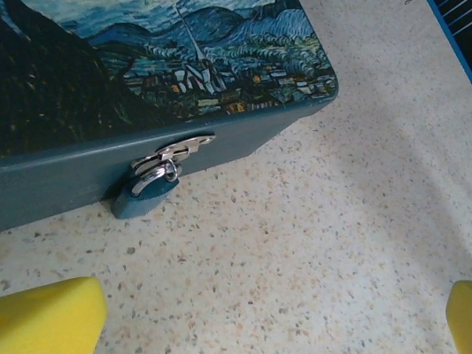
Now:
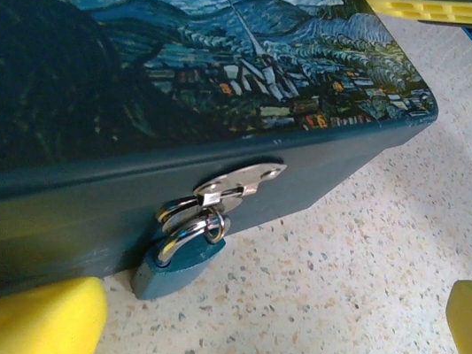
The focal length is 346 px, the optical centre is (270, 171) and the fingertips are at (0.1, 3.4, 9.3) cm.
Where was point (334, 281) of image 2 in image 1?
[251, 213]
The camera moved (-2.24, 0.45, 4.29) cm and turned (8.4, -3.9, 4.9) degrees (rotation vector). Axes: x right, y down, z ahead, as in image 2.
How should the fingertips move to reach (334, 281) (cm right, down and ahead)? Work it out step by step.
Match in image 1: (251, 213)
Lens distortion: small
Without the rotation = (251, 213) rotated by (-8.4, 3.9, -4.9) degrees = (280, 266)
Parallax in x = 280 - 334 = -54 px
Pixels from centre = 280 - 270 = 10 px
Depth = (focal length * move right - pixels from centre * move ahead) / parallax = (346 * (-2.24) - 10 * 4.29) / (-54) = (-775.04 - 42.9) / (-54) = -817.94 / (-54) = 15.1 cm
Right of the camera = (x - centre x) * depth / focal length = (334 - 270) * 15.1 / 346 = 2.8 cm
Down from the camera = (y - centre y) * depth / focal length = (281 - 171) * 15.1 / 346 = 4.8 cm
Offset = (right, down, depth) - fingertips = (2.8, 4.8, 15.1) - (0.1, 3.4, 9.3) = (2.7, 1.4, 5.8) cm
Would closing now pinch that exact spot? no
